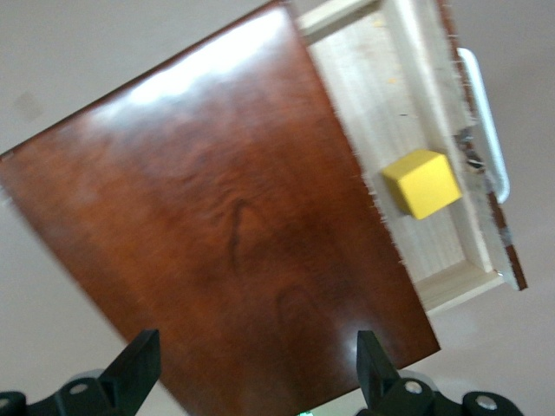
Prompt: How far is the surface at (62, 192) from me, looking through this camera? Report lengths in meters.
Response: 0.257 m from the camera.

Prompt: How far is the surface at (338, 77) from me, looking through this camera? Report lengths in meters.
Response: 0.329 m from the camera.

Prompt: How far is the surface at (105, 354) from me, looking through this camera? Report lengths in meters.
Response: 0.552 m from the camera.

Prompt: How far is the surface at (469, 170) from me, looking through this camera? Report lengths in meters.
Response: 0.315 m from the camera.

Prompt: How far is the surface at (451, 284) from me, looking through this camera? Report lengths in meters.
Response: 0.381 m from the camera.

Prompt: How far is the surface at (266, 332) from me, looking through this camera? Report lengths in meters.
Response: 0.309 m from the camera.

